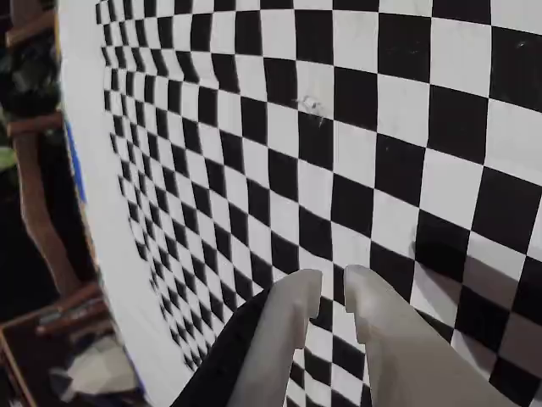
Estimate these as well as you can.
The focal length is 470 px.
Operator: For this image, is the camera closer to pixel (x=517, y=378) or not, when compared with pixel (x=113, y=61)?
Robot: yes
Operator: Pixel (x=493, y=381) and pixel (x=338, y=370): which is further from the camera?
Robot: pixel (x=338, y=370)
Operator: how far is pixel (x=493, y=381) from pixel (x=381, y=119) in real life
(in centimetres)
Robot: 10.1
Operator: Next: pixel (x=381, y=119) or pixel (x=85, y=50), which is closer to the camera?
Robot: pixel (x=381, y=119)
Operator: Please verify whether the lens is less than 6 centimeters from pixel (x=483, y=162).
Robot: no
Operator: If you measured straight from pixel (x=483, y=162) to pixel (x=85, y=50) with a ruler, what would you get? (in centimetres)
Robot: 40.4
